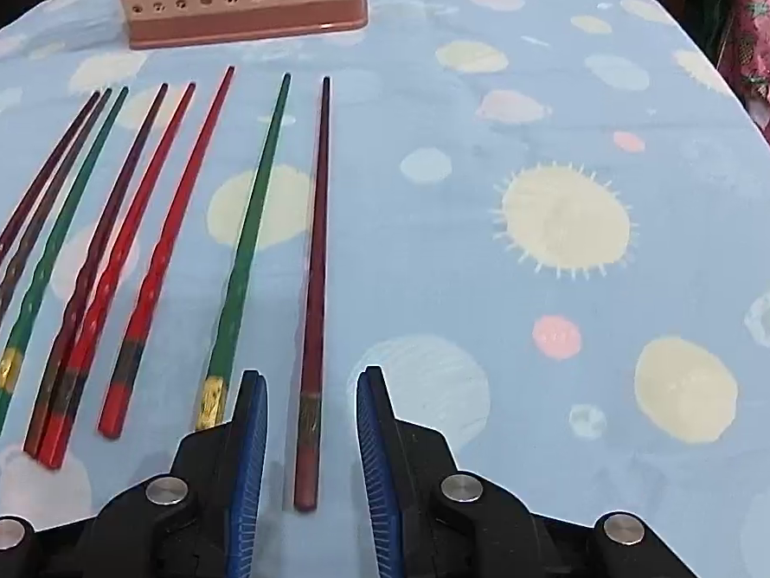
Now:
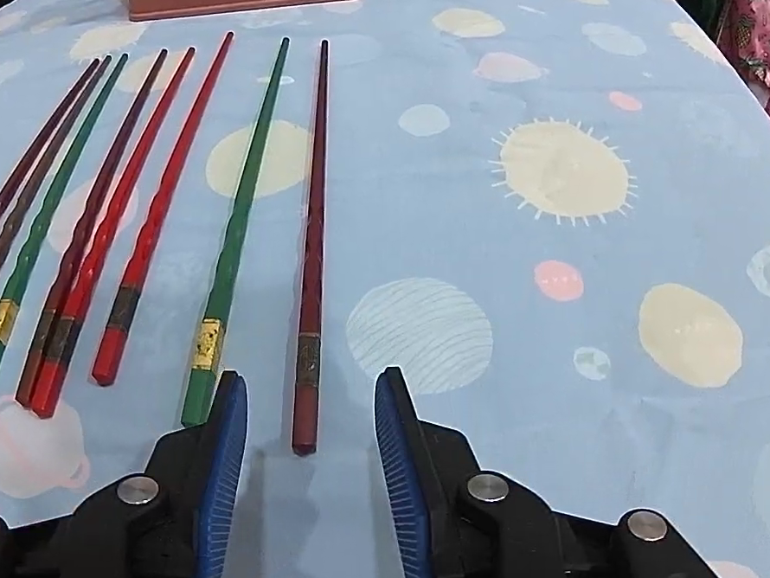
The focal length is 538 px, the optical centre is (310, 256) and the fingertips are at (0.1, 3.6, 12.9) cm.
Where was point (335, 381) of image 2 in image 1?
[335, 441]
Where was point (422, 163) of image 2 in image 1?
[424, 212]
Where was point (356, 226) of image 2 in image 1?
[358, 281]
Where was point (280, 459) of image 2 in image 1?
[283, 514]
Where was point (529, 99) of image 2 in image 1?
[532, 142]
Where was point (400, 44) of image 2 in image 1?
[402, 80]
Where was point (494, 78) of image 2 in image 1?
[497, 118]
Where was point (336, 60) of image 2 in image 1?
[338, 98]
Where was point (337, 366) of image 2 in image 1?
[338, 425]
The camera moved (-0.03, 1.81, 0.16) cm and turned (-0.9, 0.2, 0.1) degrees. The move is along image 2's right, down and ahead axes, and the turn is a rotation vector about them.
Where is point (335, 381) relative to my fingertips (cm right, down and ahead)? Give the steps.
Match in image 1: (335, 441)
Lens distortion: too large to triangulate
Depth: about 17.0 cm
Right of the camera = (x - centre x) * depth / focal length = (335 - 310) * 17.0 / 538 = 0.8 cm
Down from the camera = (y - centre y) * depth / focal length = (381 - 256) * 17.0 / 538 = 3.9 cm
From the fingertips = (right, down, depth) - fingertips = (0.8, 3.9, 17.0) - (0.1, 3.6, 12.9) = (0.7, 0.3, 4.1) cm
Between the fingers? no
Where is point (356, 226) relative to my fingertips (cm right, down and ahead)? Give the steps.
Match in image 1: (358, 281)
Lens distortion: small
Without the rotation = (358, 281) rotated by (0.9, -0.2, -0.1) degrees = (356, 272)
Shift in y = 272 - 226 = 46 px
Pixels from centre = 272 - 256 = 16 px
Depth = (focal length * move down - pixels from centre * move ahead) / shift = (538 * 1.81 - 16 * 0.16) / 46 = (973.78 - 2.56) / 46 = 971.22 / 46 = 21.1 cm
Right of the camera = (x - centre x) * depth / focal length = (356 - 310) * 21.1 / 538 = 1.8 cm
Down from the camera = (y - centre y) * depth / focal length = (226 - 256) * 21.1 / 538 = -1.2 cm
From the fingertips = (right, down, depth) - fingertips = (1.8, -1.2, 21.1) - (0.1, 3.6, 12.9) = (1.7, -4.8, 8.2) cm
Between the fingers? no
